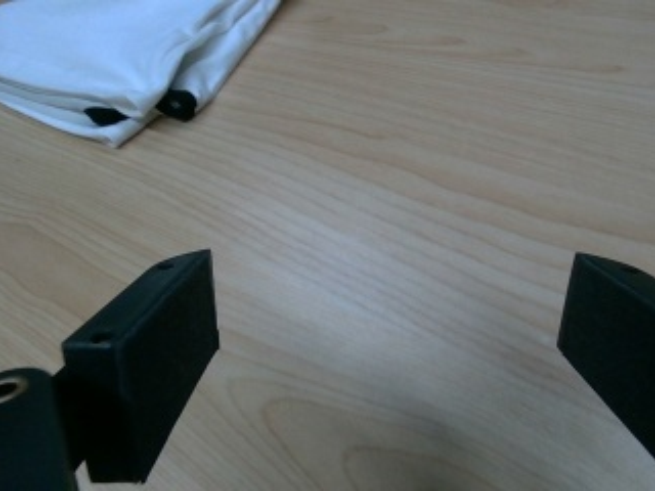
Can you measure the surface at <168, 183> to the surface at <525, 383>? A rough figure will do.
That's roughly 7 inches.
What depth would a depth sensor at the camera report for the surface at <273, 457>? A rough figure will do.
About 5 inches from the camera.
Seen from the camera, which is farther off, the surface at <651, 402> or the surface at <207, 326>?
The surface at <207, 326> is further away.
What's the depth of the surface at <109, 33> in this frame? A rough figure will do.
11 inches.
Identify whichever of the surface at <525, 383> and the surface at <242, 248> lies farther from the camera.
Farther: the surface at <242, 248>
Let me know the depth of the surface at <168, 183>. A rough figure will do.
The surface at <168, 183> sits about 8 inches away.
